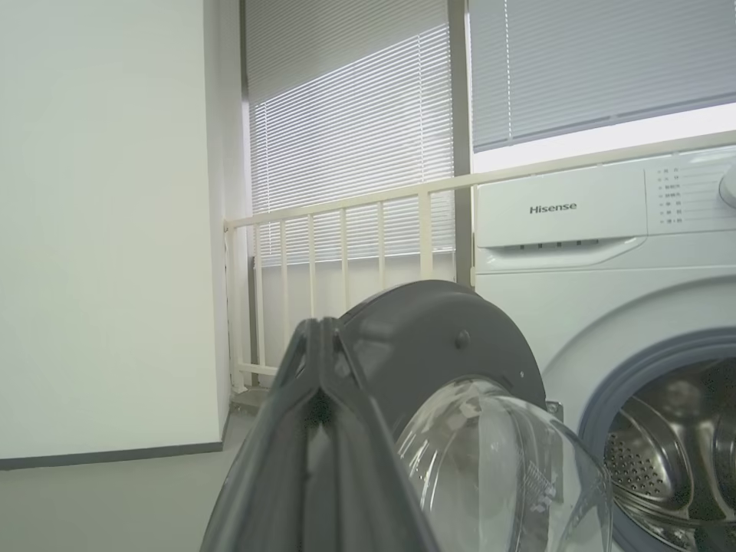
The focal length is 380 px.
- Give me the range from the camera to the point at (669, 379).
- ~0.478 m
- In this picture, how far from the camera is the point at (681, 336)?
- ~0.466 m
- Between the point at (669, 379) and the point at (652, 165), what's the distance?
- ~0.253 m
